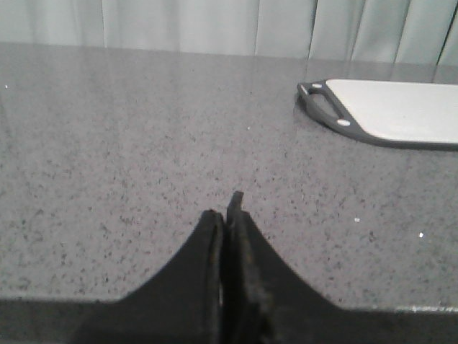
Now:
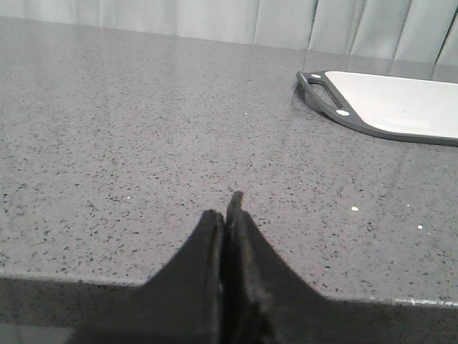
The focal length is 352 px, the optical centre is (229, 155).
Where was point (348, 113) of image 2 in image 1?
[348, 123]
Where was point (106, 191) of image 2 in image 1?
[118, 213]
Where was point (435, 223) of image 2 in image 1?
[436, 230]
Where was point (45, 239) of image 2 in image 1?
[62, 263]
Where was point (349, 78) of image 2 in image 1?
[350, 86]
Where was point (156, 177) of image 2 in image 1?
[164, 196]
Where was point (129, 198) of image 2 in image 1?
[139, 219]
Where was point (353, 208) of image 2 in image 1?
[355, 219]
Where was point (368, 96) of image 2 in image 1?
[369, 103]
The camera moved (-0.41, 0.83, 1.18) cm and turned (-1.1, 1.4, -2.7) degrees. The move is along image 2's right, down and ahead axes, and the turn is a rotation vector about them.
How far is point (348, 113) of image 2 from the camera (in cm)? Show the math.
In image 1: (348, 123)
Lens distortion: small
Corrected for the turn = (348, 123) rotated by (1.1, -1.4, 2.7) degrees = (340, 122)
Disparity in y = 122 - 113 = 9 px, too small to triangulate
Depth: about 40.6 cm
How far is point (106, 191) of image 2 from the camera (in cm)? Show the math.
In image 1: (118, 213)
Lens distortion: small
Corrected for the turn = (118, 213) rotated by (1.1, -1.4, 2.7) degrees = (106, 201)
Disparity in y = 201 - 191 = 10 px
Pixels from centre = 201 - 155 = 46 px
Depth = (focal length * move down - pixels from centre * move ahead) / disparity = (352 * 0.83 - 46 * 1.18) / 10 = (292.16 - 54.28) / 10 = 237.88 / 10 = 23.8 cm
